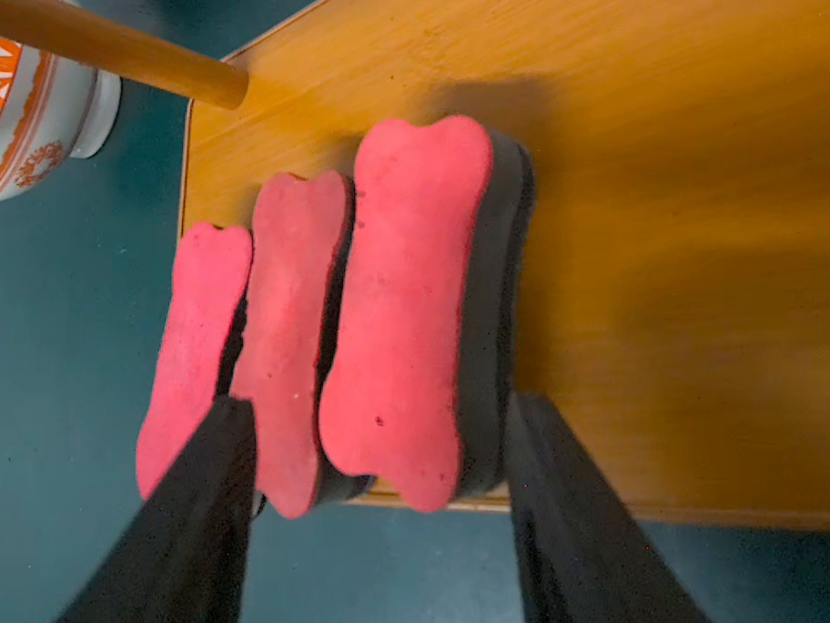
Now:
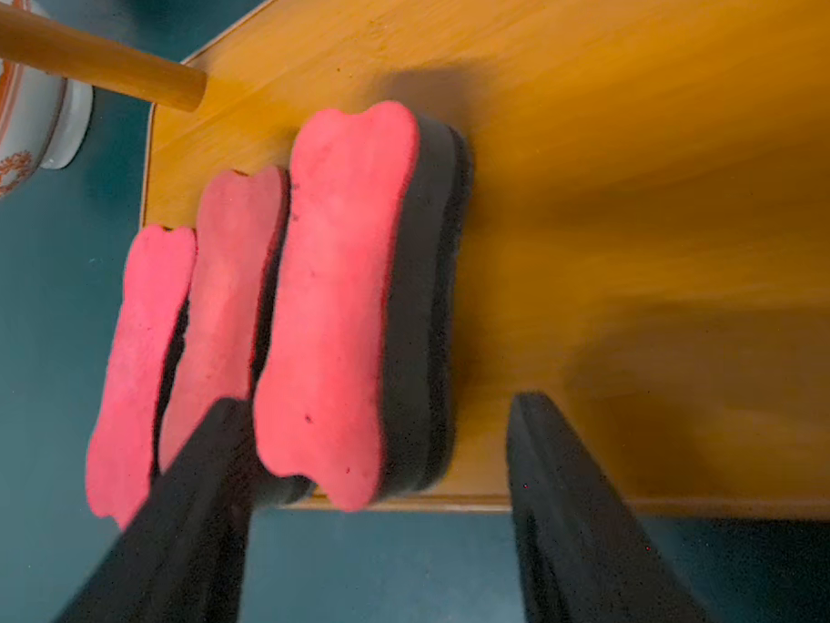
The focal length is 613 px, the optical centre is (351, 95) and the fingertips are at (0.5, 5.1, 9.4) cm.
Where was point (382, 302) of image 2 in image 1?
[457, 312]
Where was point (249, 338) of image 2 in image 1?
[314, 340]
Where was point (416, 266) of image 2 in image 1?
[486, 277]
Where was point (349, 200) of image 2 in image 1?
[419, 211]
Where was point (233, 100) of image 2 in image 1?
[278, 101]
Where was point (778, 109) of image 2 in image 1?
out of view
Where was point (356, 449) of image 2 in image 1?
[432, 452]
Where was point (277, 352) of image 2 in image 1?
[344, 356]
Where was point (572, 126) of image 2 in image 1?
[641, 146]
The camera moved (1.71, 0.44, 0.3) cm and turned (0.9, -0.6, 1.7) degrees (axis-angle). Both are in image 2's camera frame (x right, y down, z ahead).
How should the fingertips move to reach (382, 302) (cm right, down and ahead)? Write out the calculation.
Same point in image 1: (457, 312)
Lens distortion: small
Without the rotation = (457, 312) rotated by (-0.9, 0.6, -1.7) degrees = (471, 320)
Disparity in x = 471 - 382 = 89 px
Pixels from centre = 471 - 351 = 120 px
Depth = (focal length × move right - pixels from centre × move ahead) / disparity = (613 × 1.71 - 120 × 0.3) / 89 = (1048.23 - 36) / 89 = 1012.23 / 89 = 11.4 cm
Right of the camera ≈ 0.6 cm
Down from the camera ≈ 3.6 cm
From the fingertips = (right, down, depth) - fingertips = (0.6, 3.6, 11.4) - (0.5, 5.1, 9.4) = (0.1, -1.5, 2.0) cm
Between the fingers? no
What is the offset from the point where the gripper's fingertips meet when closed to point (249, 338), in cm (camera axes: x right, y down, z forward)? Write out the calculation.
Same point in image 1: (314, 340)
Lens distortion: small
Without the rotation = (314, 340) rotated by (-0.9, 0.6, -1.7) degrees = (328, 352)
Disparity in x = 328 - 249 = 79 px
Pixels from centre = 328 - 351 = -23 px
Depth = (focal length × move right - pixels from centre × move ahead) / disparity = (613 × 1.71 - (-23) × 0.3) / 79 = (1048.23 - (-6.9)) / 79 = 1055.13 / 79 = 13.4 cm
Right of the camera ≈ -2.2 cm
Down from the camera ≈ 5.0 cm
From the fingertips = (right, down, depth) - fingertips = (-2.2, 5.0, 13.4) - (0.5, 5.1, 9.4) = (-2.7, -0.1, 4.0) cm
Between the fingers? no
